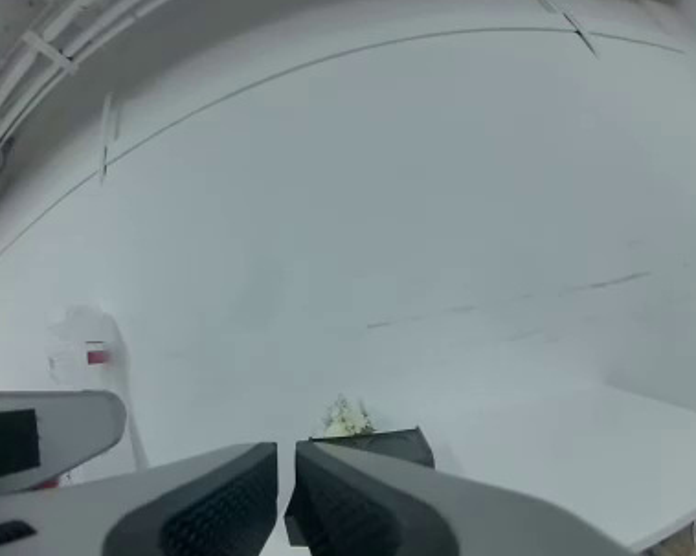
When the surface at (112, 338) and the box at (375, 444) are compared by camera distance, the farther is the surface at (112, 338).
The surface at (393, 248) and the box at (375, 444) are 55.5 cm apart.
The depth of the surface at (348, 197) is 90.3 cm.
Looking through the camera, the surface at (518, 415) is about 74.2 cm away.
Looking through the camera, the surface at (393, 248) is about 86.2 cm away.
The distance of the surface at (390, 281) from the surface at (348, 197) is about 30.3 cm.
In camera coordinates, the surface at (210, 426) has a depth of 83.1 cm.
distance from the surface at (324, 228) to the surface at (210, 426) is roughly 81.3 cm
